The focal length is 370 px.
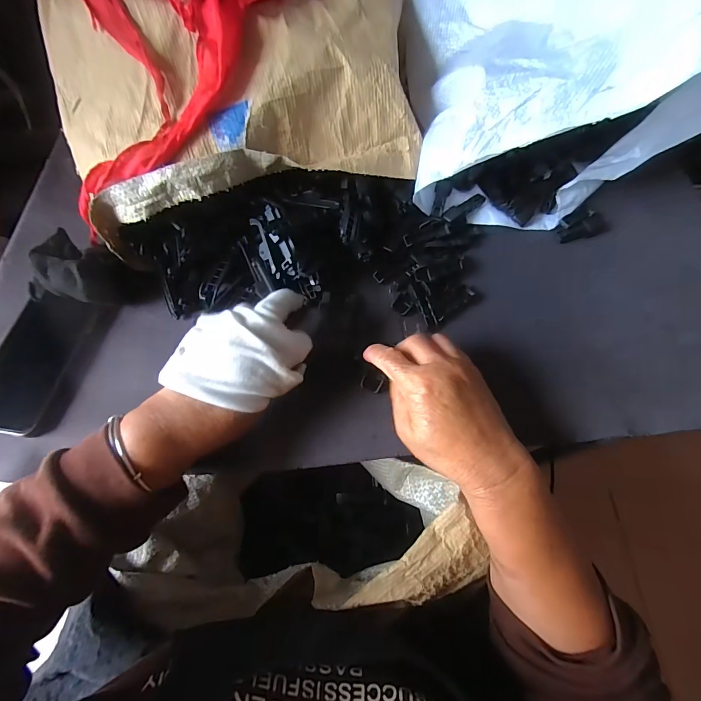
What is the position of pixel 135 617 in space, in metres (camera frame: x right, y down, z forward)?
(-0.179, 0.222, 0.307)

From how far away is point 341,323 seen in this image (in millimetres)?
343

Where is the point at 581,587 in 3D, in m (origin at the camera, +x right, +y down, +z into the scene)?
(0.156, 0.161, 0.250)

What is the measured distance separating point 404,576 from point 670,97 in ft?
1.77

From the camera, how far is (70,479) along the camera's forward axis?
0.23m

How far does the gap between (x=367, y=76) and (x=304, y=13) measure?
78 millimetres

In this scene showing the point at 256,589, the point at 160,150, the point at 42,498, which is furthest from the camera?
the point at 256,589

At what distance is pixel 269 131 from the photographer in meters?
0.34

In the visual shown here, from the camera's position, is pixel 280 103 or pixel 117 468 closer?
pixel 117 468

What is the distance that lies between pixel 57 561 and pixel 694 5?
20.93 inches

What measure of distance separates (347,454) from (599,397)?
23.2 centimetres

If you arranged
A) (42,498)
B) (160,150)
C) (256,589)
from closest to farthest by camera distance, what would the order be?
(42,498) → (160,150) → (256,589)

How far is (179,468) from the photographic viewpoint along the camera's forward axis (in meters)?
0.27

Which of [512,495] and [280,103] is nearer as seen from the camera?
[512,495]

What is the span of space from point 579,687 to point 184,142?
49.5cm

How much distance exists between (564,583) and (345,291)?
0.951 ft

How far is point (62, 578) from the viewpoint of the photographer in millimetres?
230

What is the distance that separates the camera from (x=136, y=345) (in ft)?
1.20

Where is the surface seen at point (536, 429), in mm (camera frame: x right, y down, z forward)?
(167, 71, 332)

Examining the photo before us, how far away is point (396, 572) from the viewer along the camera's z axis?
308mm

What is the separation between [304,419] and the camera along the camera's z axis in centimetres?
32.5

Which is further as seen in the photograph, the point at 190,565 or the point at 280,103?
the point at 190,565

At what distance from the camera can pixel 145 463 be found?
0.809ft
